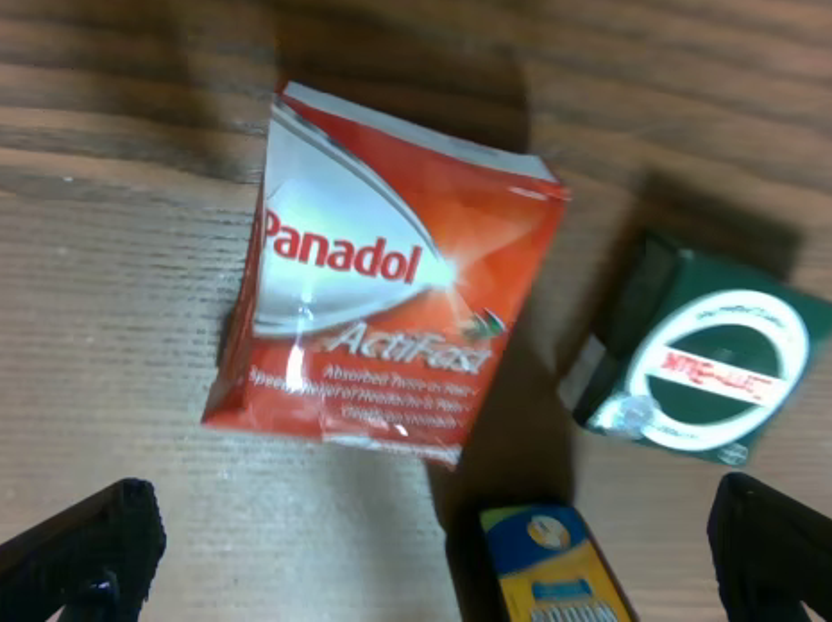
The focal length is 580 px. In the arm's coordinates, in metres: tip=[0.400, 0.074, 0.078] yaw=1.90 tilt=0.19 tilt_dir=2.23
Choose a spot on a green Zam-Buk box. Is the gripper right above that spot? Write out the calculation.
Green Zam-Buk box: pixel (709, 338)
Going straight down, the gripper lands at: (381, 363)
Offset right in the image ≈ 0.096 m
Offset up in the image ≈ -0.005 m (measured in the arm's xy plane; from this camera angle, the point appears above the landing spot)
Image right, in the arm's axes = (cos(yaw), sin(yaw)) = (cos(1.90), sin(1.90)) = (-0.323, 0.946)
Image up, in the arm's axes = (-sin(yaw), cos(yaw)) = (-0.946, -0.323)
Move = offset right × image right + offset up × image up = 0.096 × (-0.323, 0.946) + (-0.005) × (-0.946, -0.323) = (-0.026, 0.092) m
Goal = tip + move = (0.400, 0.074) + (-0.026, 0.092) = (0.374, 0.166) m
Length of the move = √((-0.026)² + 0.092²) = 0.096 m
Lined up (within 0.02 m)? 0.096 ≥ 0.02, so no
